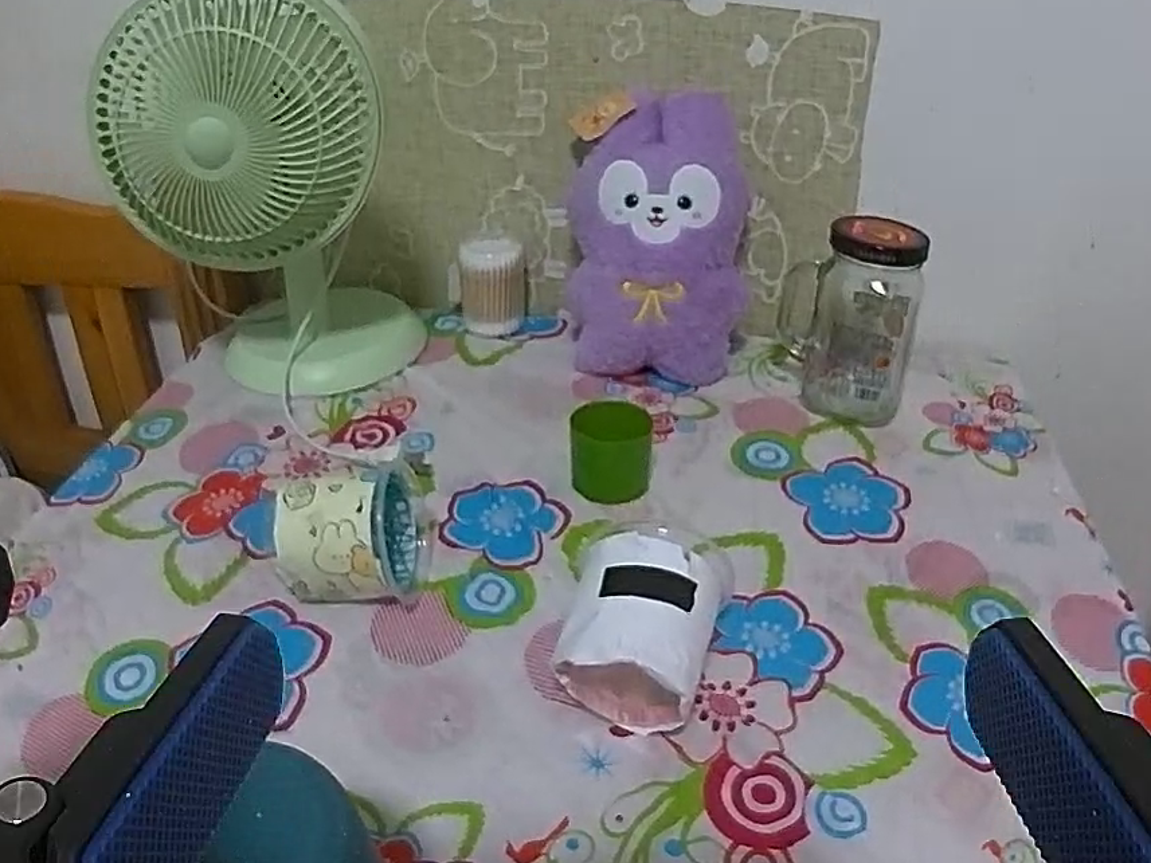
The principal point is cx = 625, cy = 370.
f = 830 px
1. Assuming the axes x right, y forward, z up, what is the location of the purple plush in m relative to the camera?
0.030, 0.607, 0.151
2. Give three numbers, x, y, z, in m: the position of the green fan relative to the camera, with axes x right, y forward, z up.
-0.242, 0.459, 0.175
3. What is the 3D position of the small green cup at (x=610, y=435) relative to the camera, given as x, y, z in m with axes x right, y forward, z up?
-0.008, 0.526, -0.030
